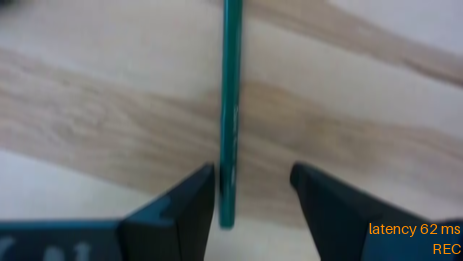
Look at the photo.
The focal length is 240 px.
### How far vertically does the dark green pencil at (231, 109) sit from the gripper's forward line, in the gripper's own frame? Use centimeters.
up by 3.2 centimeters

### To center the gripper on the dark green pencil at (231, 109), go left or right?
left

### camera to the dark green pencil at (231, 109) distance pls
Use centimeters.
approx. 9.4 centimeters

